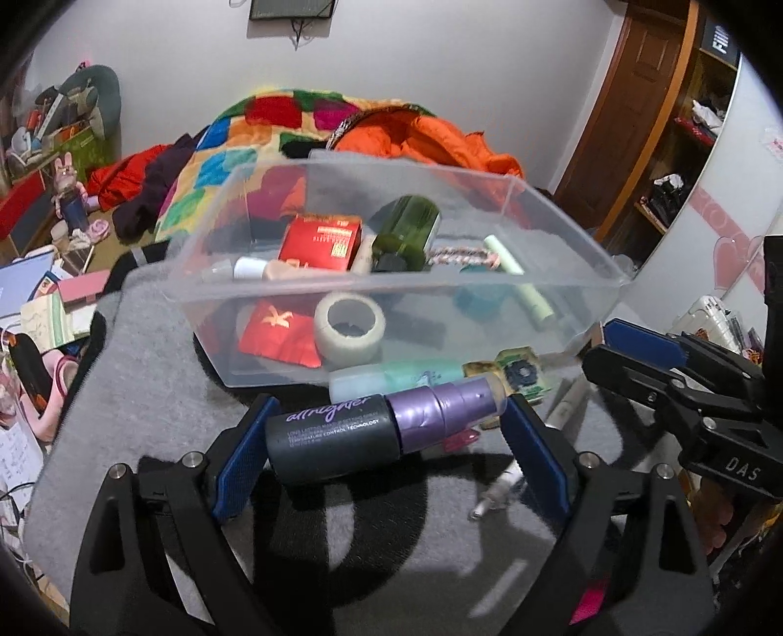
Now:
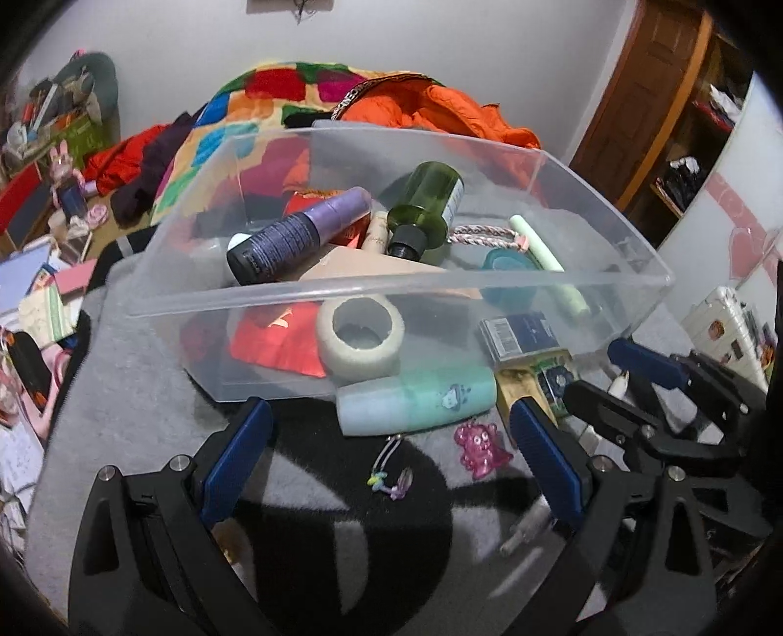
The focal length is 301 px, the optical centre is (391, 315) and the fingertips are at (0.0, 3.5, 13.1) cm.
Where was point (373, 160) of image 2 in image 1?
[363, 188]
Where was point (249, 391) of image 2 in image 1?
[256, 379]
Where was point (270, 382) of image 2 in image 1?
[273, 372]
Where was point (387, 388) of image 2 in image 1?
[371, 373]
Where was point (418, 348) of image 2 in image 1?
[397, 346]
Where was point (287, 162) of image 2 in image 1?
[285, 188]
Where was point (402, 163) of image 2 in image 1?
[389, 191]
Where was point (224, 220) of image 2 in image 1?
[232, 238]
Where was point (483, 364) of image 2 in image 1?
[453, 358]
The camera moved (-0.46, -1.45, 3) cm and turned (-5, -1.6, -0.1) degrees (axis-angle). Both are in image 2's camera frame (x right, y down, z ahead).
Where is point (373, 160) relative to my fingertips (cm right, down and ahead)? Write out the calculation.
Same point in image 1: (363, 188)
Lens distortion: too large to triangulate
Depth ≈ 19.7 cm
Right of the camera ≈ -1.3 cm
Down from the camera ≈ -11.3 cm
Offset = (right, down, depth) − fingertips = (-1.3, -11.3, 19.7) − (0.0, 3.5, 13.1) = (-1.3, -14.8, 6.6) cm
Would closing now pinch that exact spot? no
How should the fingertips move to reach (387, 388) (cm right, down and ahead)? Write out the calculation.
Same point in image 1: (371, 373)
Lens distortion: small
Without the rotation = (371, 373) rotated by (5, 1.6, 0.1) degrees = (380, 346)
Disparity in y = 346 − 388 = -42 px
Pixels from centre = 346 − 315 = 31 px
Depth = (focal length × move down − pixels from centre × move ahead) / disparity = (301 × (-1.45) − 31 × 3) / (-42) = (-436.45 − 93) / (-42) = -529.45 / (-42) = 12.6 cm
Right of the camera = (x − centre x) × depth / focal length = (387 − 391) × 12.6 / 301 = -0.2 cm
Down from the camera = (y − centre y) × depth / focal length = (388 − 315) × 12.6 / 301 = 3.1 cm
Offset = (right, down, depth) − fingertips = (-0.2, 3.1, 12.6) − (0.0, 3.5, 13.1) = (-0.2, -0.4, -0.5) cm
Would closing now pinch that exact spot? yes
